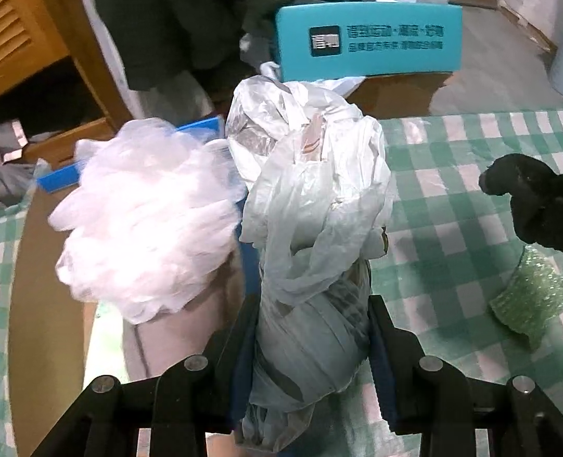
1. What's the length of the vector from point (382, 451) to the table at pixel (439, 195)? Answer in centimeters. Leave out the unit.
27.0
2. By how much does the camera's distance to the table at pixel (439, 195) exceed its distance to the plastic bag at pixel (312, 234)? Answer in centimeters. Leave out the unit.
23.5
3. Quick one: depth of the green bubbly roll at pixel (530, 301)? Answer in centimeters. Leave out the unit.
24.5
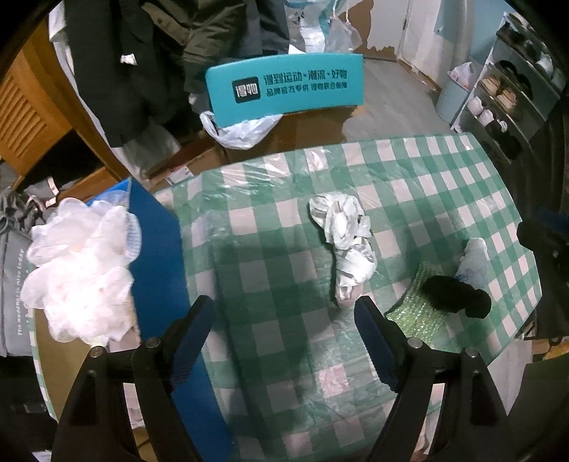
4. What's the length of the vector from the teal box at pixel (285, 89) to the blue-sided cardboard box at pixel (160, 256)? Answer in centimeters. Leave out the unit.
38.8
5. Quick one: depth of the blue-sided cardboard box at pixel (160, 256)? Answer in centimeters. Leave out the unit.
19.7
